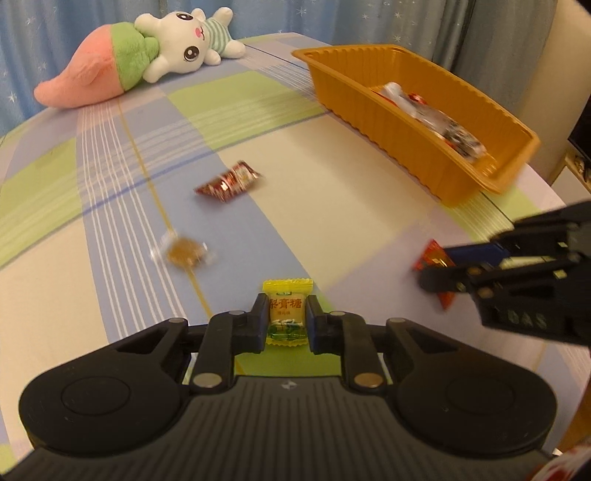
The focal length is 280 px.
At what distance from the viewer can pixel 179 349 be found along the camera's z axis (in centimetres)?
8.1

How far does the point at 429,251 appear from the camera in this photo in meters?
0.181

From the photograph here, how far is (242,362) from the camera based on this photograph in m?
0.150

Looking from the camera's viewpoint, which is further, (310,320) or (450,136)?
(450,136)

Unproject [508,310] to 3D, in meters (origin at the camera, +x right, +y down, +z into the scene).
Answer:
(0.102, 0.035, 0.094)

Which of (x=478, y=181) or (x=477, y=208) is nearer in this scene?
(x=478, y=181)

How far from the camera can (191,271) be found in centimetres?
18.4

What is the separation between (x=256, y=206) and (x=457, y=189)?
0.171 m

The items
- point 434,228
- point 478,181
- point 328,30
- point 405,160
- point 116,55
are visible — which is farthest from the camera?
point 328,30

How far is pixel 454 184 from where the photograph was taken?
0.655 feet

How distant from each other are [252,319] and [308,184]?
15.5 cm

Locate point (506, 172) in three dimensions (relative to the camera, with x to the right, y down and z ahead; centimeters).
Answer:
(18.1, -5.1, 17.2)

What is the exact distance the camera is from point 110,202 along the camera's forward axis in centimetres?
21.8

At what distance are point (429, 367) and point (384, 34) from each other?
1.225 m

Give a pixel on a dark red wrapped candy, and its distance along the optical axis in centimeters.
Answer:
(229, 182), 21.7 centimeters

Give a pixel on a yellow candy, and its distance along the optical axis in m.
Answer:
[287,315], 0.147 m

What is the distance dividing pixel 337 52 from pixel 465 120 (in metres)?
0.200

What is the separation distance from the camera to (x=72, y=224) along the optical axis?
0.661 feet

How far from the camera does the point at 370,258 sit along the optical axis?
7.75 inches
